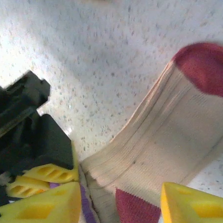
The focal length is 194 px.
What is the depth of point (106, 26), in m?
0.22
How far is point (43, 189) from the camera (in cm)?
16.1
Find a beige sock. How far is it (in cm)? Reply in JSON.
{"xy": [191, 128], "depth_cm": 17.5}
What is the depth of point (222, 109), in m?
0.17
